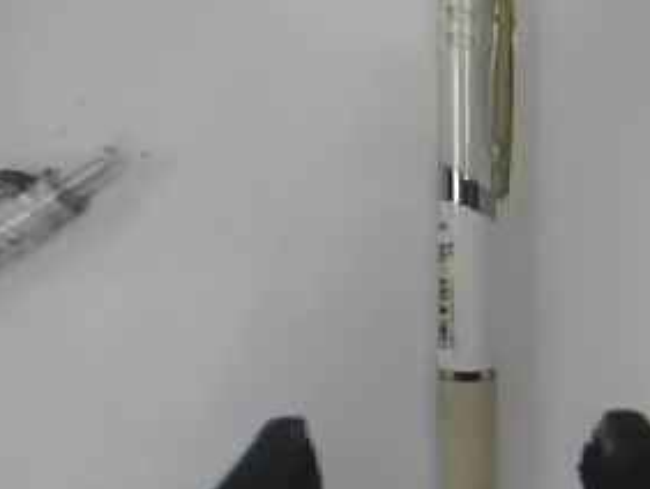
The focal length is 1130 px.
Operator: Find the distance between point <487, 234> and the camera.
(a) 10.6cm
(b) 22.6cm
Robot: (b)
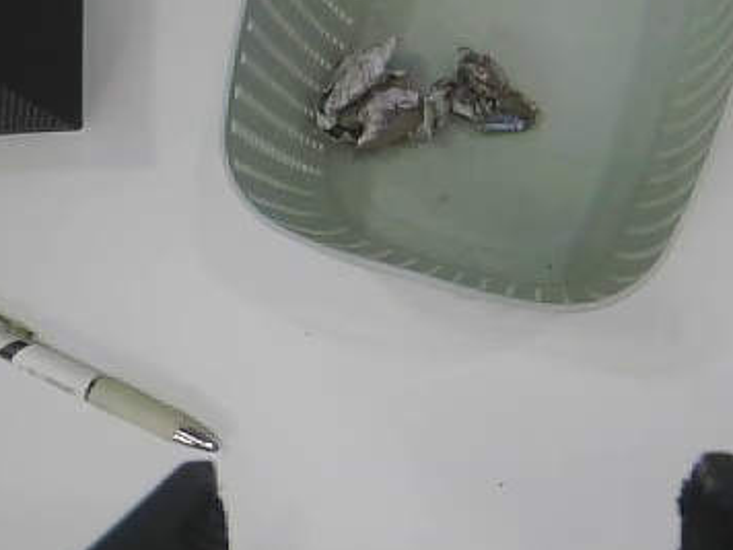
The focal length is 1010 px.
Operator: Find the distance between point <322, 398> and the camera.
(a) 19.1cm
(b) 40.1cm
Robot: (b)
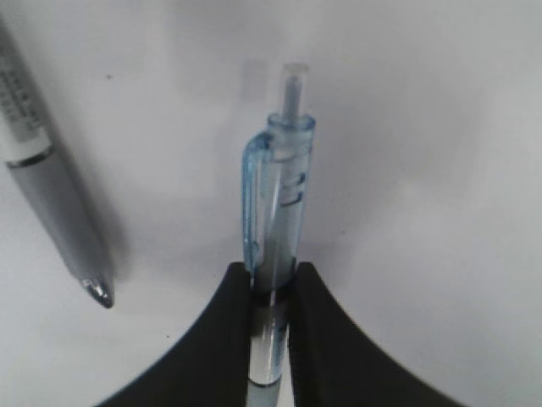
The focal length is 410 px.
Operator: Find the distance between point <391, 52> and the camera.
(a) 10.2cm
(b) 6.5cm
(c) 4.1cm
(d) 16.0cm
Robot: (a)
